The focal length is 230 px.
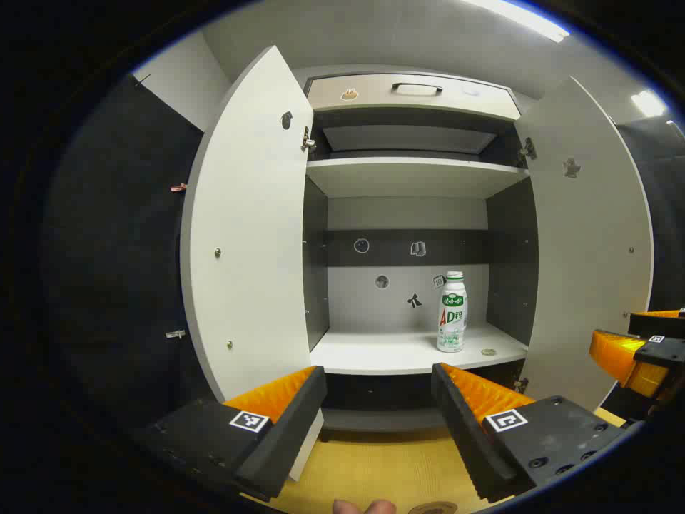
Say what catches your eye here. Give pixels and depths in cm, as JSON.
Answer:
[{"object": "bottle", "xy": [452, 312], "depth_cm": 43.5}]

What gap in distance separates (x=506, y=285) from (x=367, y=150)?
627mm

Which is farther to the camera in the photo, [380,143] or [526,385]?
[380,143]

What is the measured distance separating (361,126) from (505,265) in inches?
22.61

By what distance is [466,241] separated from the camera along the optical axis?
0.634m

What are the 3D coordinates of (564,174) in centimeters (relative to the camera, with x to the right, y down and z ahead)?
(37.9, -17.3, 23.0)

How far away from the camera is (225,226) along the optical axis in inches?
7.90

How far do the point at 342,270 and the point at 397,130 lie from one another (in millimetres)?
489

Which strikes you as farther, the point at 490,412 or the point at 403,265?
the point at 403,265

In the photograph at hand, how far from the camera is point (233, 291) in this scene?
211 mm

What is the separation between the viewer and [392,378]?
62.5cm

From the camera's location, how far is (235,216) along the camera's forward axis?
216 mm

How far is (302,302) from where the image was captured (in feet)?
1.312

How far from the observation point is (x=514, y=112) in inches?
12.68

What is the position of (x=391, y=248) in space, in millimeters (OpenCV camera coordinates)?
(146, -28, 673)

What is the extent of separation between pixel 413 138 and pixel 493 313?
2.106 feet

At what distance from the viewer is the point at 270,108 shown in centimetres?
24.1

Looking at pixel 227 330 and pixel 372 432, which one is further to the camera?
pixel 372 432
